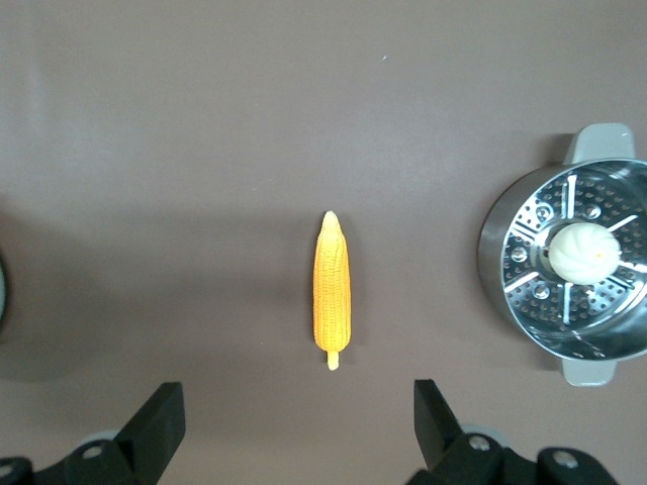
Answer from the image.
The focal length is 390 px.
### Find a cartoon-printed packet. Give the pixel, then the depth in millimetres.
can't see any cartoon-printed packet

